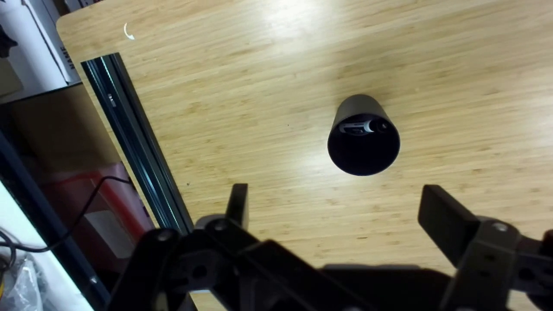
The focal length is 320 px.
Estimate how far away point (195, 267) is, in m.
0.113
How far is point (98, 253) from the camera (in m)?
1.063
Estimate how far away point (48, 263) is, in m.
0.635
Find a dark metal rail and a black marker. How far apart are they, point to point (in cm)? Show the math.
Dark metal rail: at (135, 142), depth: about 57.4 cm
Black marker: at (357, 128), depth: about 44.7 cm
Gap in the image plane: about 37.0 cm
Depth gap = 57.4 - 44.7 = 12.7 cm
Distance = sqrt(gap in the image plane^2 + depth gap^2) = sqrt(37.0^2 + 12.7^2) = 39.1 cm
